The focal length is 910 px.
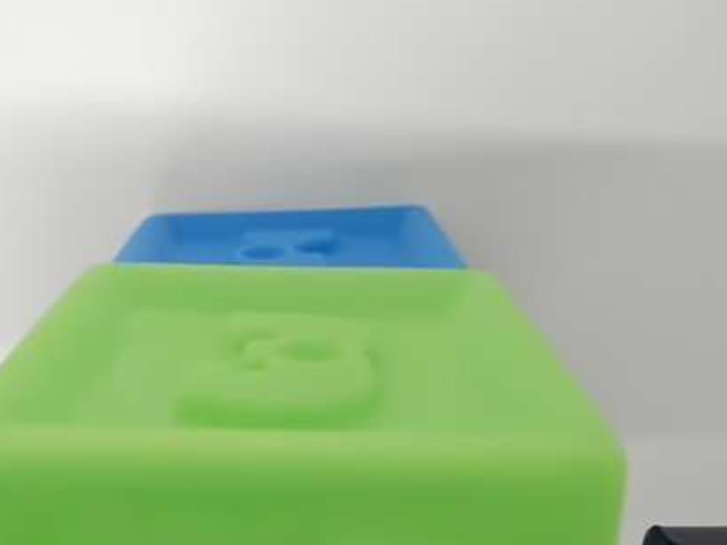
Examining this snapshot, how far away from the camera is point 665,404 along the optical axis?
0.614ft

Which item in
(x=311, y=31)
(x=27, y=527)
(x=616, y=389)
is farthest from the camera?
(x=616, y=389)

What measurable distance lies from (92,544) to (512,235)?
0.12m

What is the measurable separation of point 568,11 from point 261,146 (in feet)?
0.20

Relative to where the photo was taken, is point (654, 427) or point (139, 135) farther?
point (654, 427)

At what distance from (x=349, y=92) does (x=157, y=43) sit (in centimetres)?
3.6

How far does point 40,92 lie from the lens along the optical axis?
0.540ft

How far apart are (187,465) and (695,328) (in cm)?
13.5

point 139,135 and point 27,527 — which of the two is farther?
point 139,135

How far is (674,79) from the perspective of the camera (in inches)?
6.75

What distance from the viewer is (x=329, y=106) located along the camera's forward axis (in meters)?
0.17

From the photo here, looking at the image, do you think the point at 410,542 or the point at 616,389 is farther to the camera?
the point at 616,389

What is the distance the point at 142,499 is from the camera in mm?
73

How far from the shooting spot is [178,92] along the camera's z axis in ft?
0.55

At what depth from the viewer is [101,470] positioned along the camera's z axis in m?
0.07

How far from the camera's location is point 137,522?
73 millimetres

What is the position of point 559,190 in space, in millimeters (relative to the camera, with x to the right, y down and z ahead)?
(37, -15, 175)

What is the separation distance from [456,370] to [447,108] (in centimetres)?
8.7

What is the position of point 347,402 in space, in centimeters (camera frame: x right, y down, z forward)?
(-0.1, 1.2, 8.3)

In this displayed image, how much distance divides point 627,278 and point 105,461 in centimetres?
13.0

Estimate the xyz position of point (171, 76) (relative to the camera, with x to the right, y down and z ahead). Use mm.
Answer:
(-35, -36, 166)

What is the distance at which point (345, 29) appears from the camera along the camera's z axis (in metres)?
0.17

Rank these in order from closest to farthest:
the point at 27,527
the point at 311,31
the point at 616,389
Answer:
the point at 27,527, the point at 311,31, the point at 616,389
